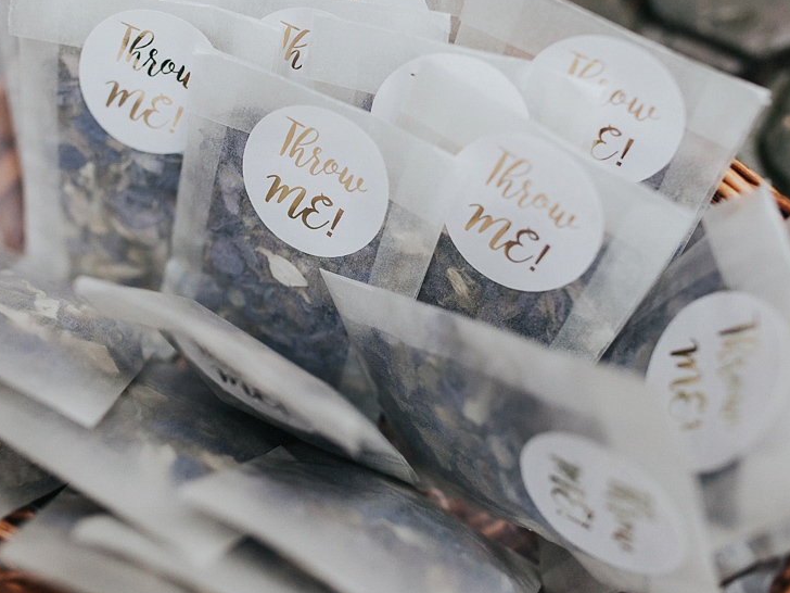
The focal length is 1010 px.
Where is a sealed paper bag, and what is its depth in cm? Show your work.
Location: (733, 365)
Edges: (715, 206), (754, 534)
Size in pixels = sqrt((754 - 715)**2 + (534 - 206)**2) = 330 px
Actual size ~ 8.8 cm
Distance from the camera = focal length * actual size / size in pixels = 1010 * 8.8 / 330 = 26.9 cm
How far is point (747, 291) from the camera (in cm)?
27.1
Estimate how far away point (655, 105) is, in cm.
30.6
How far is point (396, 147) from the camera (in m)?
0.30
